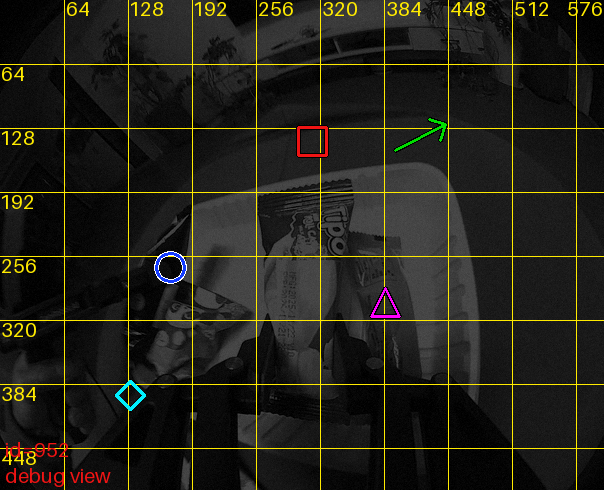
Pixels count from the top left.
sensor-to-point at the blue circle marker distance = 17.9 centimetres
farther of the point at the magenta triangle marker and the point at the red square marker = the point at the red square marker
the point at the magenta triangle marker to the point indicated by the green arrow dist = 23.2 centimetres
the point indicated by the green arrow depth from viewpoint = 19.7 centimetres
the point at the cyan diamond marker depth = 20.6 centimetres
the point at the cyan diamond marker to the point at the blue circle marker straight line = 21.4 centimetres
